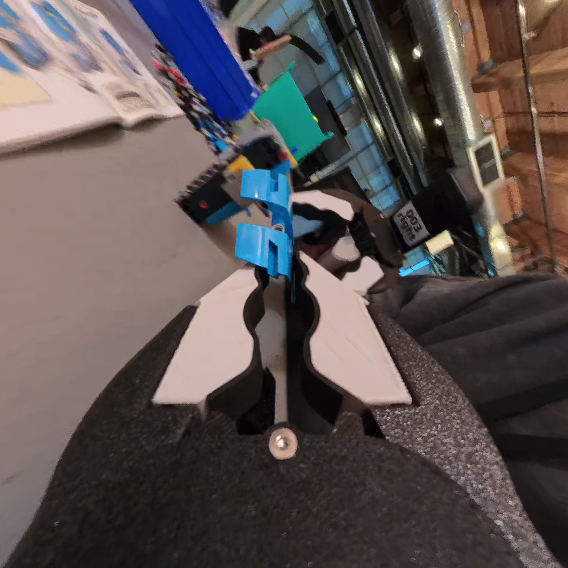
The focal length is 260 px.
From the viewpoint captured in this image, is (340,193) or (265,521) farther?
(340,193)

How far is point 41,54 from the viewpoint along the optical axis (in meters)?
0.159

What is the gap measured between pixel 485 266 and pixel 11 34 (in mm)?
5977

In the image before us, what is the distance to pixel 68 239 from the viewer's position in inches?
5.34

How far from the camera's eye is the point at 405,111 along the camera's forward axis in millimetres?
4467

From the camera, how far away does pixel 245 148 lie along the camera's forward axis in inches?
8.65

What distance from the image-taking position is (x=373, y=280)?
0.747 ft

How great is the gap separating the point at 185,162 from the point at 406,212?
0.857ft

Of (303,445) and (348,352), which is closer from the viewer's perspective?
(303,445)

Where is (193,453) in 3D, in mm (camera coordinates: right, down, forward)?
(-18, 33, 51)

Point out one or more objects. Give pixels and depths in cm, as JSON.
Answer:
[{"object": "grey table", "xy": [80, 237], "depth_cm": 14.2}]

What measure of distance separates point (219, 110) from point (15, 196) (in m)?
0.527

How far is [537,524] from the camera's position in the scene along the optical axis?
0.629 feet

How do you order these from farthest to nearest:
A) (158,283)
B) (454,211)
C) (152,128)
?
1. (152,128)
2. (454,211)
3. (158,283)

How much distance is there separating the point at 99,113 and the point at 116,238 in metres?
0.098

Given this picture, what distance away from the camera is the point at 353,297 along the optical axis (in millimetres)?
98

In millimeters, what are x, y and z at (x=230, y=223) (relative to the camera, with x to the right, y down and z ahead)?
(-70, -81, 332)

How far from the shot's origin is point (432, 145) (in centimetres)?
471.1
